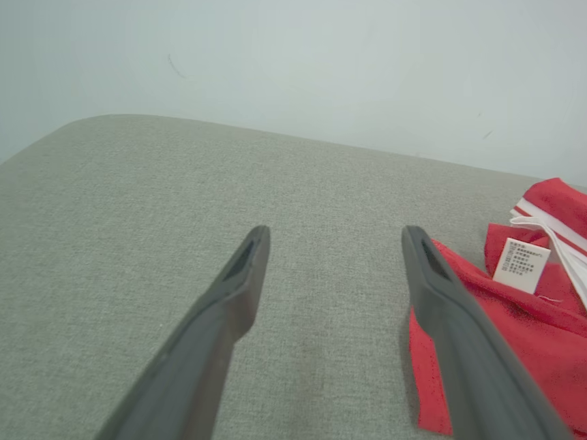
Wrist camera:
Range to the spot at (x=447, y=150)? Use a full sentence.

From the look of it, the spot at (x=447, y=150) is 59.2 cm from the camera.

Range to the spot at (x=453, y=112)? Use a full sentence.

From the look of it, the spot at (x=453, y=112) is 54.8 cm from the camera.

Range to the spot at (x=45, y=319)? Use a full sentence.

From the look of it, the spot at (x=45, y=319) is 19.9 cm from the camera.

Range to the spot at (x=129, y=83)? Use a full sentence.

From the look of it, the spot at (x=129, y=83) is 56.1 cm from the camera.

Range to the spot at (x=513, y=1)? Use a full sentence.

From the look of it, the spot at (x=513, y=1) is 43.9 cm from the camera.

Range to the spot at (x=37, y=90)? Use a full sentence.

From the look of it, the spot at (x=37, y=90) is 57.8 cm from the camera.

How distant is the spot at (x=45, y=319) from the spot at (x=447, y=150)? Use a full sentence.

A straight line from the spot at (x=447, y=150) to the spot at (x=45, y=319) would be 60.9 cm long.

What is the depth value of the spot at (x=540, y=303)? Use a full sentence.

Relative to the camera, the spot at (x=540, y=303) sits at a depth of 18.8 cm.

